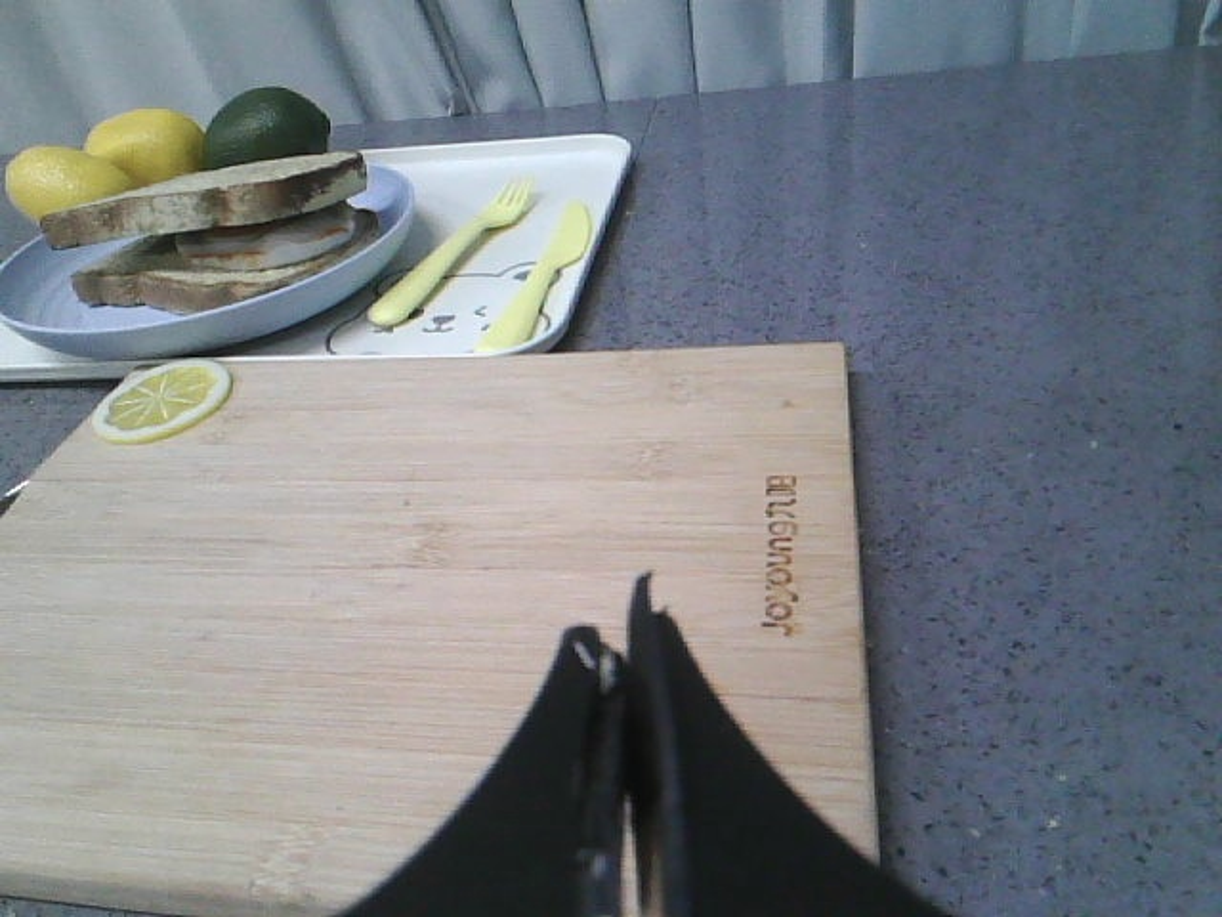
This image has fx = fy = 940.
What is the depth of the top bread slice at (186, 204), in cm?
47.4
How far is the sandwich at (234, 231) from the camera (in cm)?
51.5
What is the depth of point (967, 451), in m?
0.342
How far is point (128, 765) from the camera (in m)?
0.265
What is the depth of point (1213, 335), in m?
0.378
